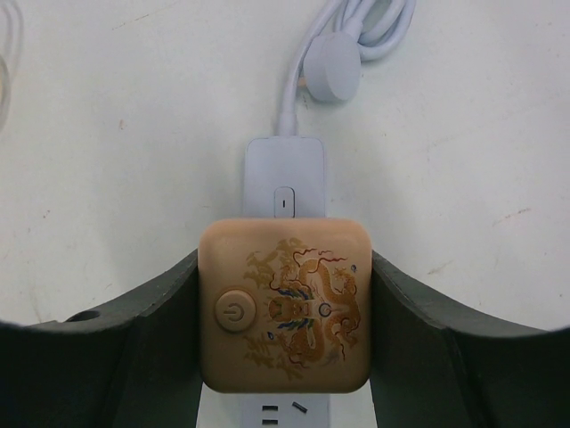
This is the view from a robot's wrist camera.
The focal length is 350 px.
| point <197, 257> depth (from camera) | 13.1cm |
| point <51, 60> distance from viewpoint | 22.8cm |
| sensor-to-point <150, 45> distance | 22.7cm |
